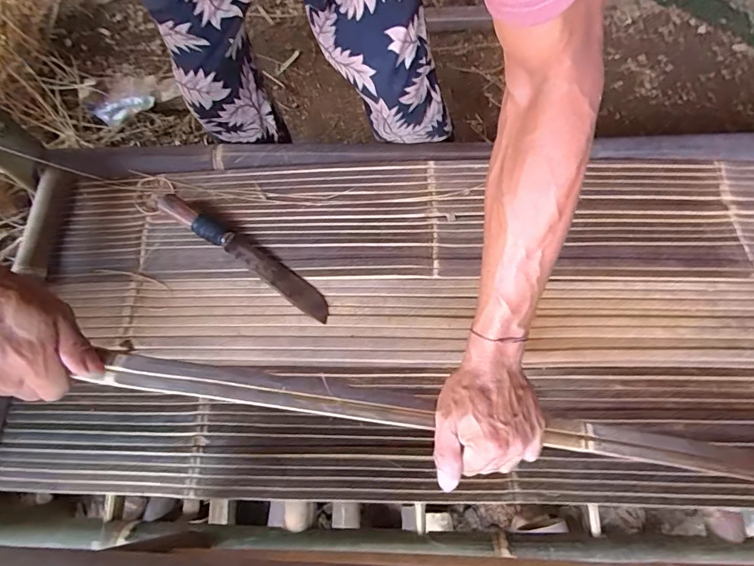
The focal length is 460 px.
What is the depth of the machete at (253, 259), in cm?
73.4
